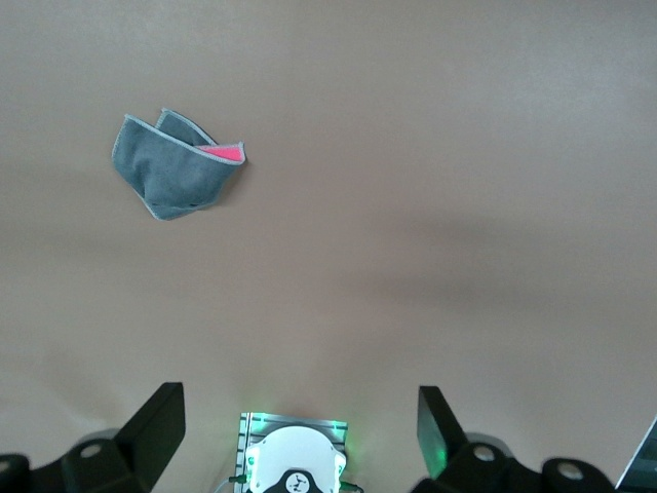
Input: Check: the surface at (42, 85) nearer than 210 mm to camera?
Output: No
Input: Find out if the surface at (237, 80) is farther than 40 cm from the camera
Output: Yes
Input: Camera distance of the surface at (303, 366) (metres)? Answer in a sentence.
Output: The surface at (303, 366) sits 0.683 m from the camera.
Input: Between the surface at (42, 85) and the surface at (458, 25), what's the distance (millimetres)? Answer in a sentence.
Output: distance from the surface at (42, 85) to the surface at (458, 25) is roughly 551 mm
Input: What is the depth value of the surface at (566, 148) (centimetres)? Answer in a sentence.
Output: The estimated depth of the surface at (566, 148) from the camera is 56.8 cm.
